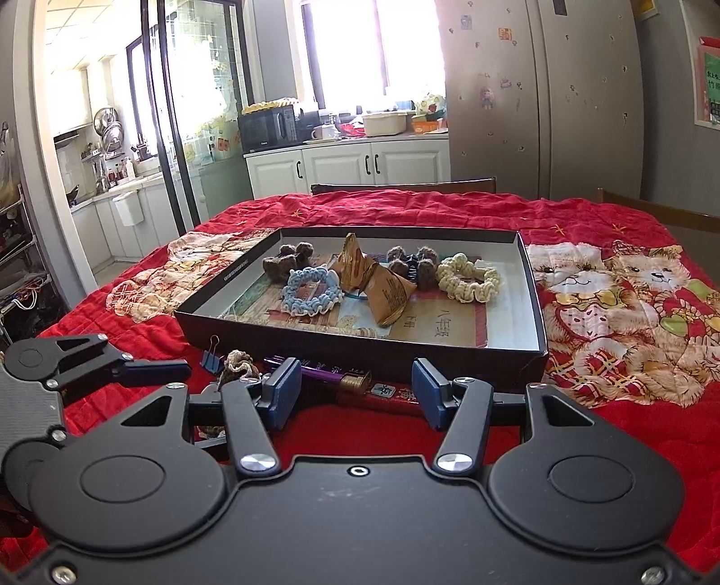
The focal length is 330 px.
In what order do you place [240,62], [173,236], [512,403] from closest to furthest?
[512,403], [240,62], [173,236]

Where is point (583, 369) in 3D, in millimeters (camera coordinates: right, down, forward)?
(174, 67, 209)

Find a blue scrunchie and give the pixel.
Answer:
(312, 288)

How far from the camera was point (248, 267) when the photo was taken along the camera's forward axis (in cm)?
39.9

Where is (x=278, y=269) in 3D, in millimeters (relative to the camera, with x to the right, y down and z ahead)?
(-89, -16, 374)

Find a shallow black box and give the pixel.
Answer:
[535,288]

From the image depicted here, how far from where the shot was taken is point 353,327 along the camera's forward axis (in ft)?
0.972

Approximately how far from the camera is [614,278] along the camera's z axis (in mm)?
306

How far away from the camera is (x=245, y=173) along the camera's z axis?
2.209 meters

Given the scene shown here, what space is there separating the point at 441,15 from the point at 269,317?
1.393m

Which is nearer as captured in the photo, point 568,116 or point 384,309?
point 384,309

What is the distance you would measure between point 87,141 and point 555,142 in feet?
14.470

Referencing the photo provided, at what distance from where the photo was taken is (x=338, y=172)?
6.278ft

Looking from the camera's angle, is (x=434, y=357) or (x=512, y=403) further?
(x=434, y=357)

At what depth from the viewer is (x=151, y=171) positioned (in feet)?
9.297

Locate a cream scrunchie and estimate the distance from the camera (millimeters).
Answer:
(468, 276), 332 millimeters

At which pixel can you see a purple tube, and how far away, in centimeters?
[322,371], 22.4 centimeters

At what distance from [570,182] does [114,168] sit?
414.9 cm

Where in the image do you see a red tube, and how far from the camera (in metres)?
(391, 394), 0.216 metres

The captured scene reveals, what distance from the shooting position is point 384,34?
1.797 m

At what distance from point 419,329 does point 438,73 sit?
2106 millimetres

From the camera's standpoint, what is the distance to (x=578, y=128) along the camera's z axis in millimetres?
1051
